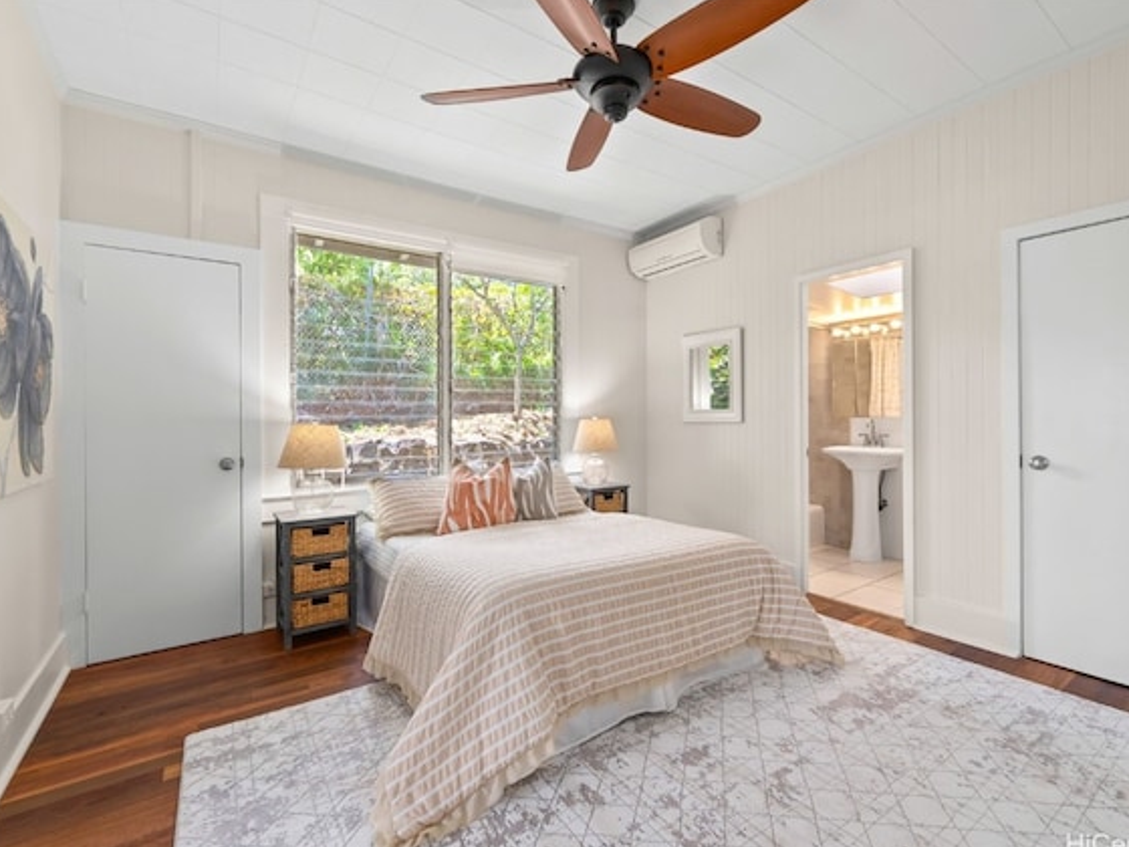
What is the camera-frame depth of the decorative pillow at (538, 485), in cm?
338.9
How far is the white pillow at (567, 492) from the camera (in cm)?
361.7
